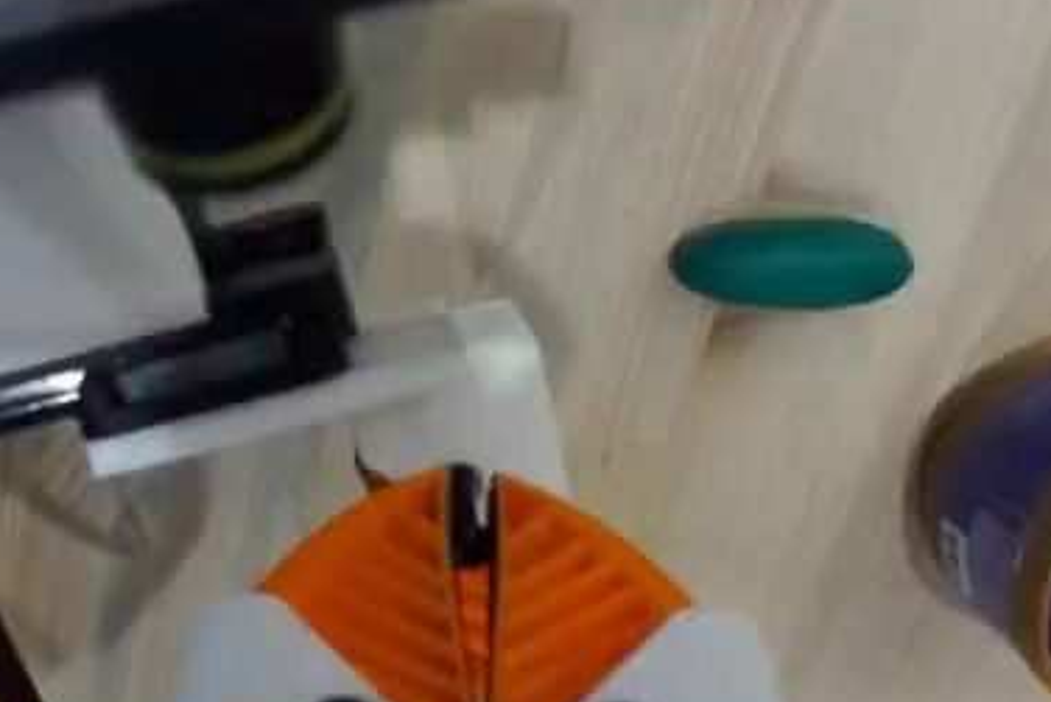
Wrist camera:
how far apart the matching holder at (1004, 510) and the white holder at (451, 373)
Use cm.

About 27.7 centimetres, straight-line.

What would you say the width of the dark green vegetable is (cm)?

Around 3.3 centimetres, I'd say.

What's the biggest dimension of the dark green vegetable (cm)?

around 8.9 centimetres

